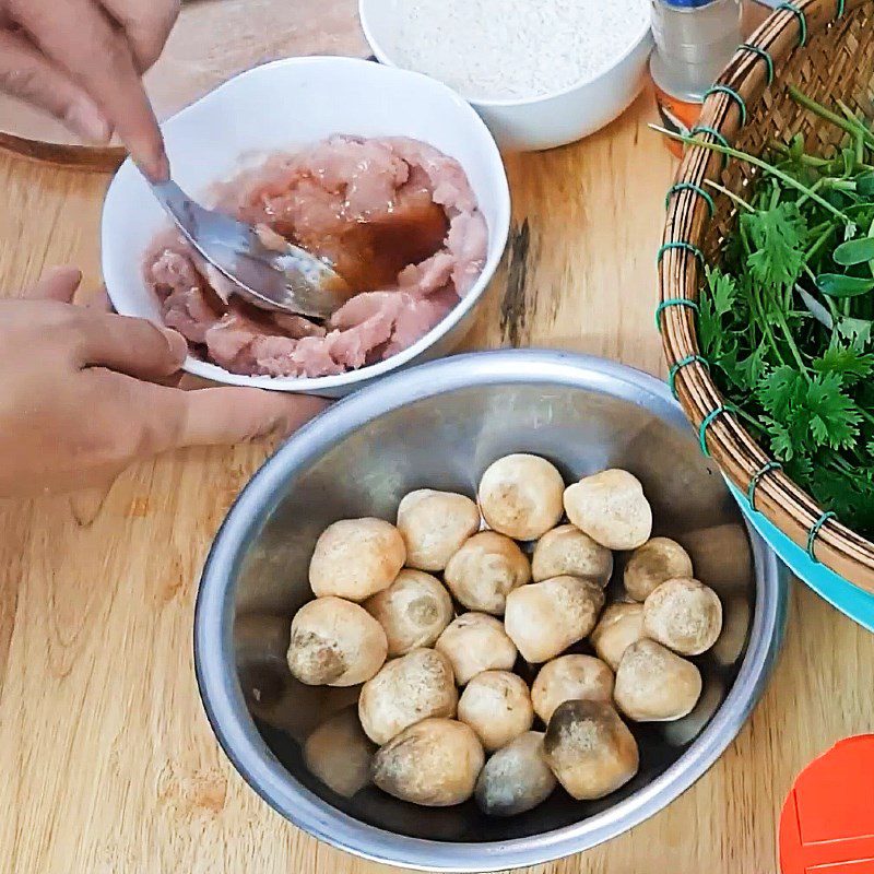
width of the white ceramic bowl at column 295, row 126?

14.4 cm.

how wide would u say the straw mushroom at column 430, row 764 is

3.4 cm.

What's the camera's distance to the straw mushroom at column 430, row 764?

48.4 cm.

